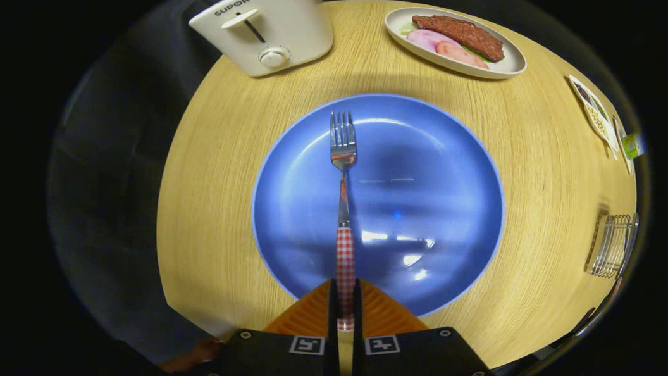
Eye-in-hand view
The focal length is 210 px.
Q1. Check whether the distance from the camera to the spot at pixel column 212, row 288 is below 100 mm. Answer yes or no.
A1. no

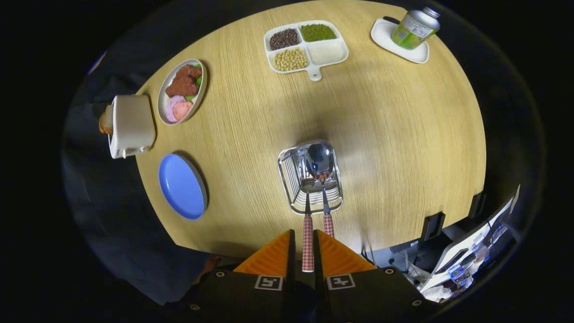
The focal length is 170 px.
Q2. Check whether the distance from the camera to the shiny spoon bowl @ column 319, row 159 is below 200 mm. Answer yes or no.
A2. no

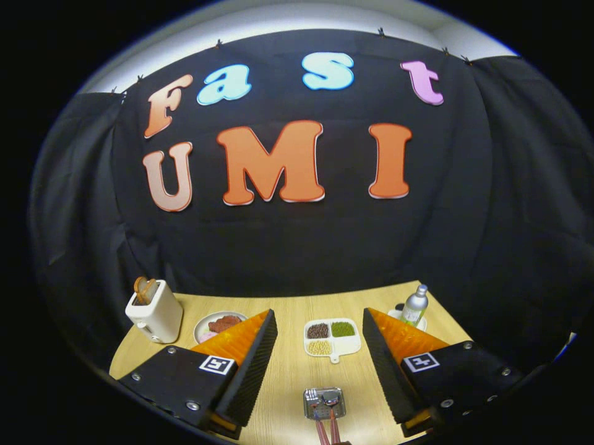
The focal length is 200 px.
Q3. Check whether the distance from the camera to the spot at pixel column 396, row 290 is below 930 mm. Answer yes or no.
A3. yes

